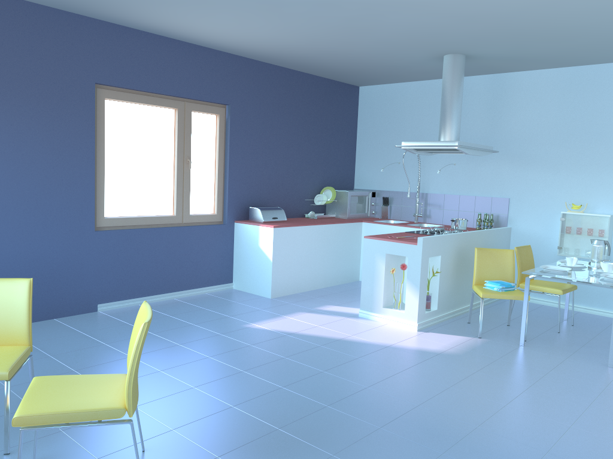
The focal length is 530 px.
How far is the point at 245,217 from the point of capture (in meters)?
5.88

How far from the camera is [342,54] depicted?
17.5 feet

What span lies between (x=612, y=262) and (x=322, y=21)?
12.1 ft

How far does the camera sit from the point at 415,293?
4.51 metres

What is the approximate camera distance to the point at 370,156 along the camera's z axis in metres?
7.12

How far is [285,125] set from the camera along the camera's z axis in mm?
6202

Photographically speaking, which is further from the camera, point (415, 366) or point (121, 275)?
point (121, 275)

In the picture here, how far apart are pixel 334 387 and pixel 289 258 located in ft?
8.14

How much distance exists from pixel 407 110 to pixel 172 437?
5227 mm

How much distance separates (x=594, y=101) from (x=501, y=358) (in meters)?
3.01

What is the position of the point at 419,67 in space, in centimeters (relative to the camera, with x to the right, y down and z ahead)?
(123, -177, 577)

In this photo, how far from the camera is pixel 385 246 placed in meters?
4.69

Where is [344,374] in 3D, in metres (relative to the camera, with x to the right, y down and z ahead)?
(0.25, 0.95, 3.46)

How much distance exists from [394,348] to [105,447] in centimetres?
225

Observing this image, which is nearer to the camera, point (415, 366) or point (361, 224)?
point (415, 366)

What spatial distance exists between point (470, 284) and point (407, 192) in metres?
1.85

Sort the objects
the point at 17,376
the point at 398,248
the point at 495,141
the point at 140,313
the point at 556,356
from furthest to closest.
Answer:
the point at 495,141
the point at 398,248
the point at 556,356
the point at 17,376
the point at 140,313

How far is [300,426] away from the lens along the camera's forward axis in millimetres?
2720

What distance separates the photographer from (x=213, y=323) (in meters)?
4.50

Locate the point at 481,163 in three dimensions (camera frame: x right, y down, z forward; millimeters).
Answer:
(2009, -761, 6110)

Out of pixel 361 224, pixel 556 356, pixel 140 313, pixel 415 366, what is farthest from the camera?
pixel 361 224

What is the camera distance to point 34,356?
3539 mm

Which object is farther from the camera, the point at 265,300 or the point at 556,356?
the point at 265,300
